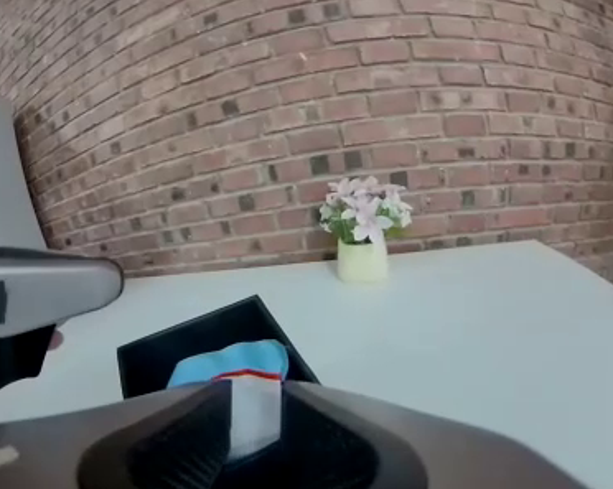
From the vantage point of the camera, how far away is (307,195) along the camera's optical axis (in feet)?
1.935

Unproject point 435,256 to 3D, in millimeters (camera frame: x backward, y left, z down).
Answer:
(-562, -299, 24)

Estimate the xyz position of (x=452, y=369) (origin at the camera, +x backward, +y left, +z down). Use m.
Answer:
(-0.267, -0.181, 0.145)

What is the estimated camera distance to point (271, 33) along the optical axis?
471 mm

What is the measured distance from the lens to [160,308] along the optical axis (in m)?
0.473

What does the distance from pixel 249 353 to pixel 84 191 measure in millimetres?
846

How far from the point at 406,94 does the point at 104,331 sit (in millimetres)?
835

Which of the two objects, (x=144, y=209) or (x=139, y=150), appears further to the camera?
(x=144, y=209)

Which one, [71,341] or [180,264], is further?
[180,264]

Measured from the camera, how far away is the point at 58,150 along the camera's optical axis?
1.805ft

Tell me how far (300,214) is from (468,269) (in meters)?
0.387

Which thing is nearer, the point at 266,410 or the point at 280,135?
the point at 266,410

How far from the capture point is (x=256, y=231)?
24.55 inches

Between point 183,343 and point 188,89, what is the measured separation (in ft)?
1.965

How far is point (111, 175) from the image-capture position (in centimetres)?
58.0

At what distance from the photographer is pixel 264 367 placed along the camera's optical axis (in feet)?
0.433

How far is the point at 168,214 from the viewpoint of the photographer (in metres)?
0.617

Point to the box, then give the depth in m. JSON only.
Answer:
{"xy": [157, 359], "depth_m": 0.159}
